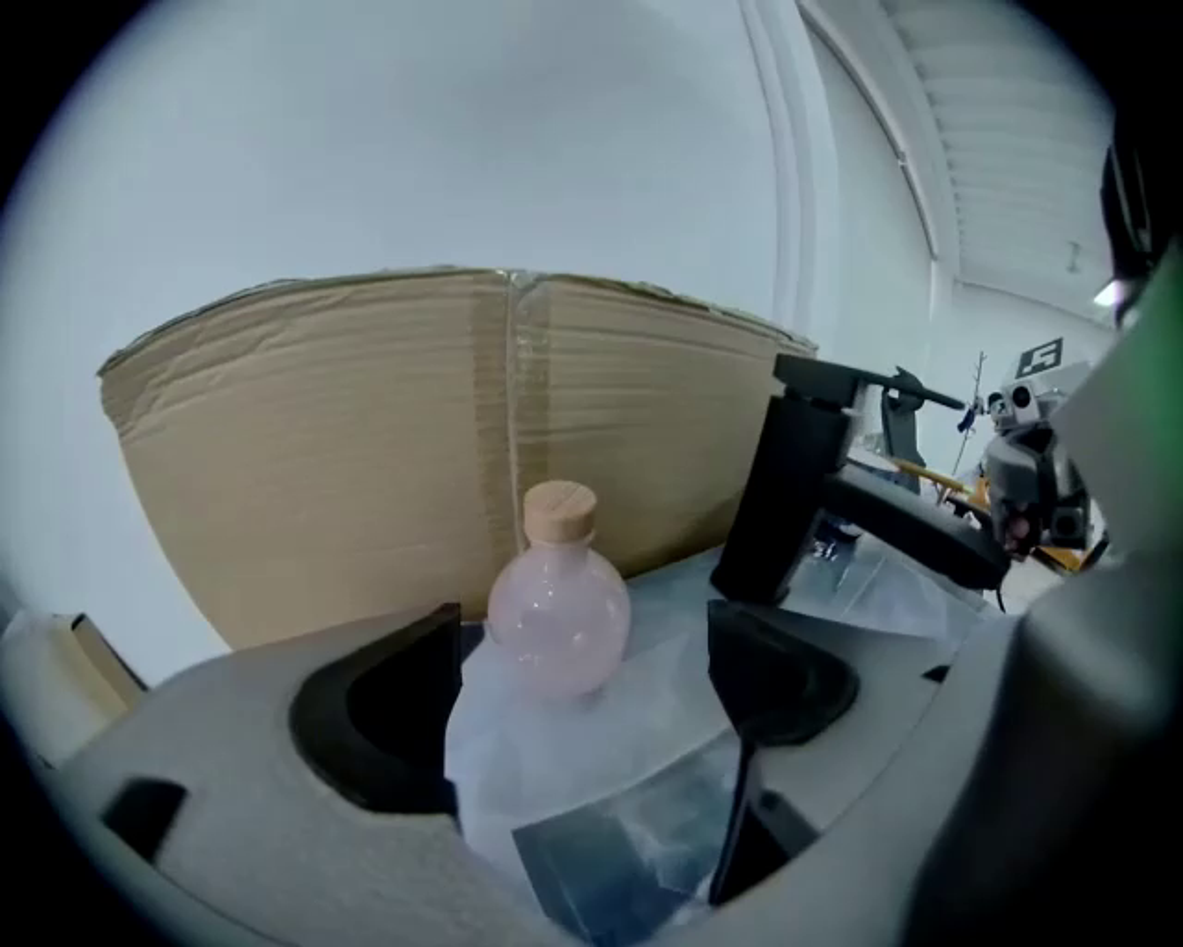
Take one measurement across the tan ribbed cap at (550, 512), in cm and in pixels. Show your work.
True span ~ 2.8 cm
Edges: (524, 512), (594, 512)
Span in pixels = 594 - 524 = 70 px
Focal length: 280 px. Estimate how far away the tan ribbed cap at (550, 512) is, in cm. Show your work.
Distance = focal length * true span / span in pixels = 280 * 2.8 / 70 = 11.2 cm
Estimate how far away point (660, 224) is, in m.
0.17
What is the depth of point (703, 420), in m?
0.20
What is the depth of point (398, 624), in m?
0.07
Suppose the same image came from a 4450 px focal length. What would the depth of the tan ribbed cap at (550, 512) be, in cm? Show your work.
Distance = focal length * true span / span in pixels = 4450 * 2.8 / 70 = 178.0 cm
